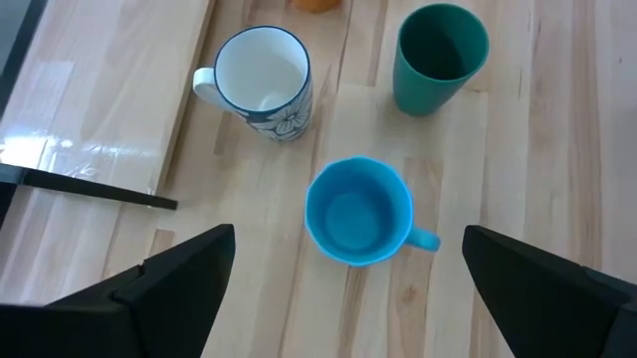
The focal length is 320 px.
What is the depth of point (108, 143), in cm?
33.9
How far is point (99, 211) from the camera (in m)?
0.368
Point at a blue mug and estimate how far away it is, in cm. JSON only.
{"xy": [359, 204], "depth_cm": 34.9}
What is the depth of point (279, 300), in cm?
34.0
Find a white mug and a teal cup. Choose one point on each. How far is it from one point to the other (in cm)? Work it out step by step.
White mug: at (257, 83), depth ≈ 30.8 cm
Teal cup: at (443, 38), depth ≈ 31.6 cm
Difference across the image ≈ 18.8 cm
Depth difference = 31.6 − 30.8 = 0.8 cm
Straight-line distance = √(difference across the image² + depth difference²) = √(18.8² + 0.8²) = 18.8 cm
